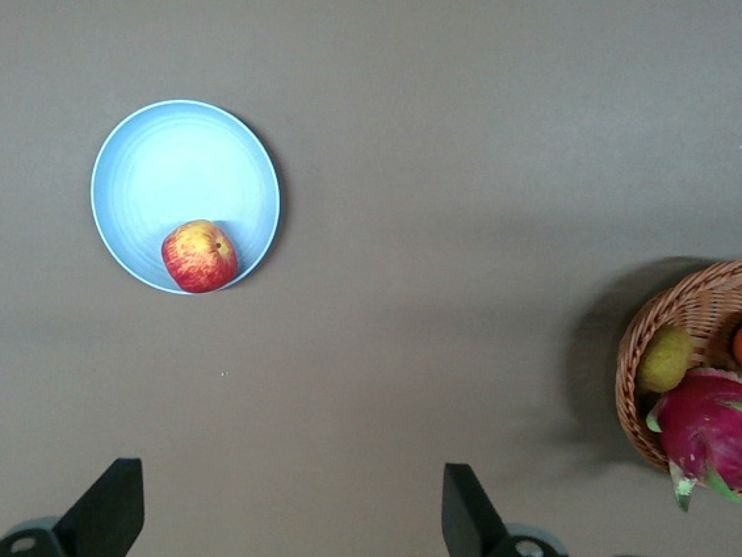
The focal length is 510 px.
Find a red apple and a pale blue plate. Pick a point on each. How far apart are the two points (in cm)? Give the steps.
Red apple: at (200, 256), depth ≈ 49.3 cm
Pale blue plate: at (171, 170), depth ≈ 54.1 cm
Difference across the image ≈ 10.6 cm
Depth difference = 54.1 - 49.3 = 4.8 cm
Distance = √(difference across the image² + depth difference²) = √(10.6² + 4.8²) = 11.6 cm
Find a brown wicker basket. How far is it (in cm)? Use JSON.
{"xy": [691, 301], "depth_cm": 53.9}
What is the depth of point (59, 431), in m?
0.622
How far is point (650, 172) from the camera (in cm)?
52.9
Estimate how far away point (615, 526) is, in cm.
62.1
